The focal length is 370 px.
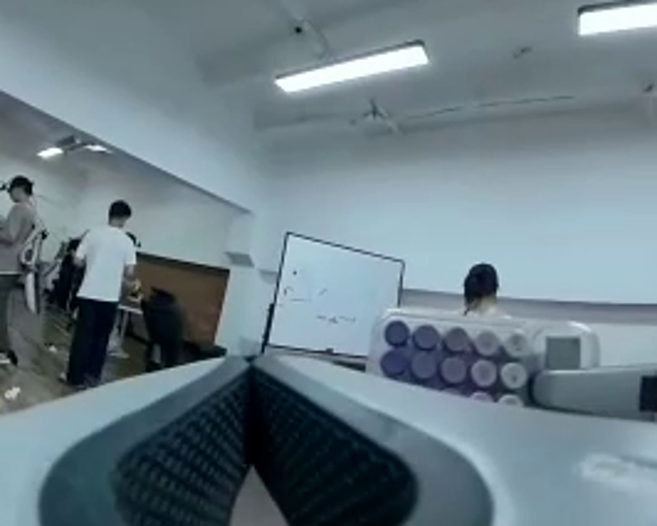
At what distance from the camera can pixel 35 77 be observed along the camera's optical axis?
200.0 cm

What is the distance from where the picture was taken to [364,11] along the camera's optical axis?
2.55 meters

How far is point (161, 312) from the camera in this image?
278.7 cm

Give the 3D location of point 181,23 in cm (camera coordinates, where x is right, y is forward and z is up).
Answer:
(-131.9, 282.3, 224.4)

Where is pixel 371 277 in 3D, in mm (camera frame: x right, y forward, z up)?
(375, 3336, -131)

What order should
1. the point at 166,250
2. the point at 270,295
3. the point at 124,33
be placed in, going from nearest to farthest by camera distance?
the point at 124,33 < the point at 270,295 < the point at 166,250

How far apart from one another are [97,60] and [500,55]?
340.4cm

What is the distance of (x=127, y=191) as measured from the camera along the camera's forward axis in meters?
5.33

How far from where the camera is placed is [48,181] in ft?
13.82

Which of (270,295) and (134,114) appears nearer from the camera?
(134,114)

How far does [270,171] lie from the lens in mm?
4498

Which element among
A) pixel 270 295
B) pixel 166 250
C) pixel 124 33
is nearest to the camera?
pixel 124 33

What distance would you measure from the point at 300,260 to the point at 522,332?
275.8cm

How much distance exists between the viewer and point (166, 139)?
10.385 feet

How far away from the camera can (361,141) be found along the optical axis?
13.103ft

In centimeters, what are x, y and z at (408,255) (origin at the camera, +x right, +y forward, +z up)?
(75.3, 359.4, 6.1)

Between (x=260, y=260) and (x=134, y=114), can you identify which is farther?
(x=260, y=260)

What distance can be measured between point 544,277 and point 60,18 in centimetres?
452.0

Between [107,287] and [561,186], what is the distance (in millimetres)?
3947

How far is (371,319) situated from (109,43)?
11.022 feet

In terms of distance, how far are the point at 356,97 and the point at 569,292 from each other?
102.18 inches

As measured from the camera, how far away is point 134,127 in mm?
2845
